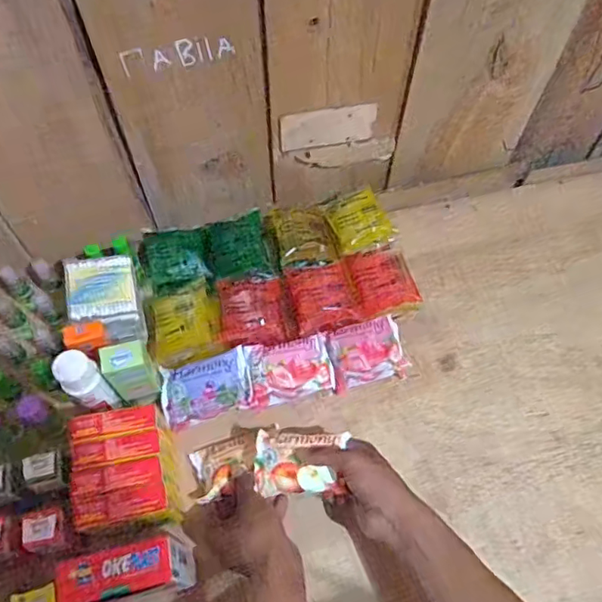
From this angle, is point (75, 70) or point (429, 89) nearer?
point (75, 70)

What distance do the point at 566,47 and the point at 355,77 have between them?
0.914ft

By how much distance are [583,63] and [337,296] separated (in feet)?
1.526

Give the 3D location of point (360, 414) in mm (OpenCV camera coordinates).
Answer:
(70, 135, 633)

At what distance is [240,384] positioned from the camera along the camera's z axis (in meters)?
0.615

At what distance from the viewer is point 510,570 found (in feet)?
1.854

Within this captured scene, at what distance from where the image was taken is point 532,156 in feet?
2.673

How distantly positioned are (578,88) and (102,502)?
80.4 cm

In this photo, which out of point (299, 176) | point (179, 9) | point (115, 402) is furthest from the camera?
point (299, 176)

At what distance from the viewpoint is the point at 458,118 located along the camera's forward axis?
2.398ft

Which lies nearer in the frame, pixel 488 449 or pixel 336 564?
pixel 336 564

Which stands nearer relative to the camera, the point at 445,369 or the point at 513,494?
the point at 513,494

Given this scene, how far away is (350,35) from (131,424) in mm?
485

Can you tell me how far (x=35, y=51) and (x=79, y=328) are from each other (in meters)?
0.290

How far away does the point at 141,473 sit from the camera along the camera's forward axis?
518 mm

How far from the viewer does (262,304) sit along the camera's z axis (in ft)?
2.124

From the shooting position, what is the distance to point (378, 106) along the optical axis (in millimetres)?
691

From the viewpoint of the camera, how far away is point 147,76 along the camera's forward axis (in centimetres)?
60.4

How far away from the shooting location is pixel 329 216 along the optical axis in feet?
2.334

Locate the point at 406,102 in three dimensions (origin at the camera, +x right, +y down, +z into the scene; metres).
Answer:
(0.138, -0.259, 0.697)

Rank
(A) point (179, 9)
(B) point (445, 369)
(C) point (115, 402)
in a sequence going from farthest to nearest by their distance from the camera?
(B) point (445, 369) > (C) point (115, 402) > (A) point (179, 9)

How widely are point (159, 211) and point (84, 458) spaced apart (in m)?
0.391

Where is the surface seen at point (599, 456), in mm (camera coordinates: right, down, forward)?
(352, 183, 629)
